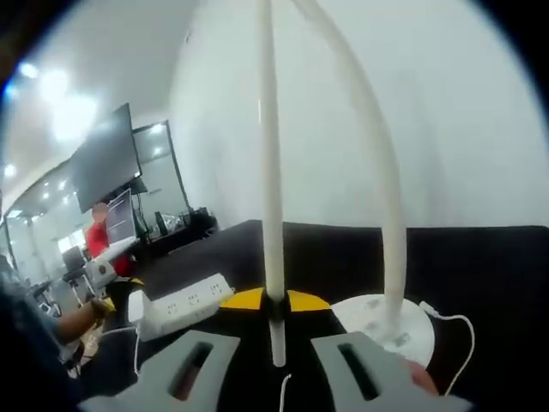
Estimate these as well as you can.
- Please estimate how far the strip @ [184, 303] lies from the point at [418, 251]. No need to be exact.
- About 41 cm, straight-line.
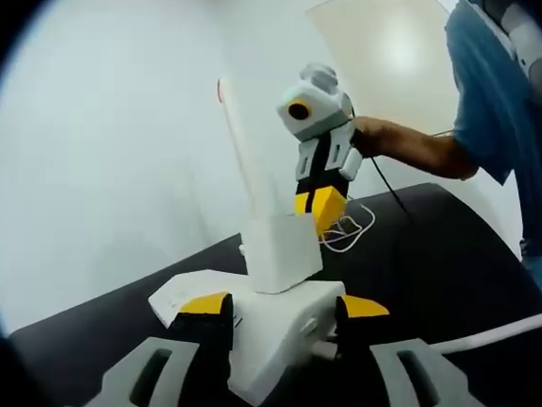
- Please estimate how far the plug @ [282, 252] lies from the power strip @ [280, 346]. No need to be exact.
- About 6 cm, straight-line.
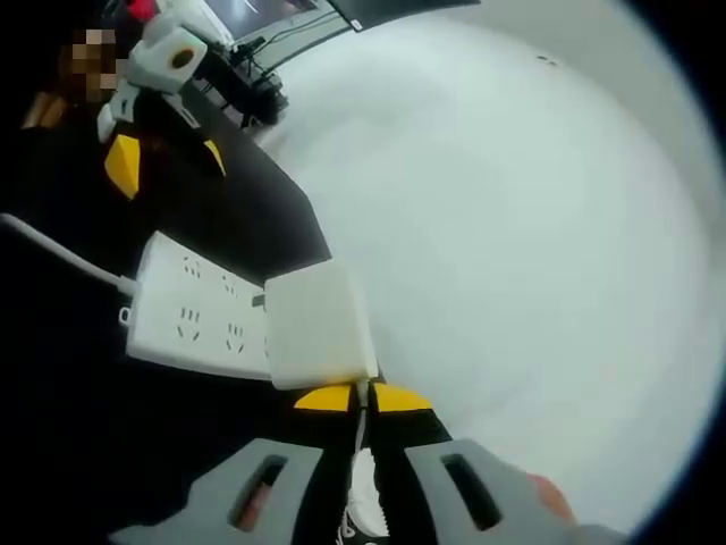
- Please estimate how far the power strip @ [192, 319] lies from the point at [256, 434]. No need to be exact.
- About 11 cm, straight-line.
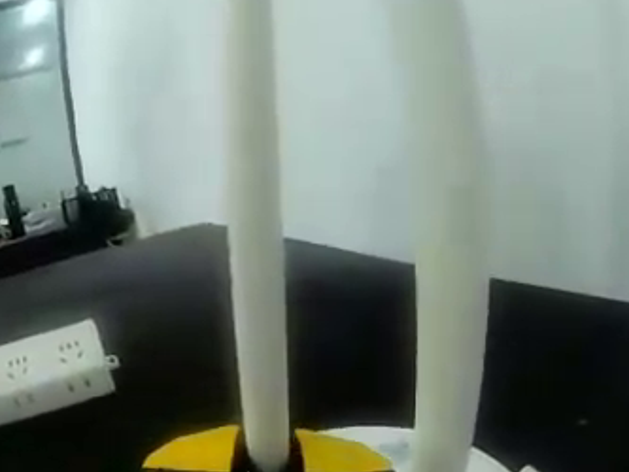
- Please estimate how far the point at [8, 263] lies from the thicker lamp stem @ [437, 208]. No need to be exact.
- About 151 cm, straight-line.
